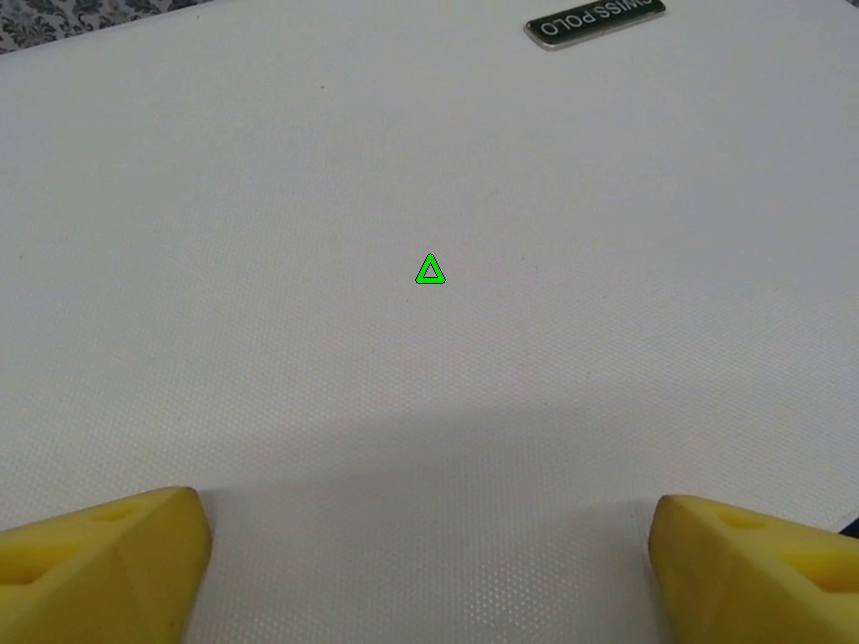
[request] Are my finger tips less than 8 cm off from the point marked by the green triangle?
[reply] Yes.
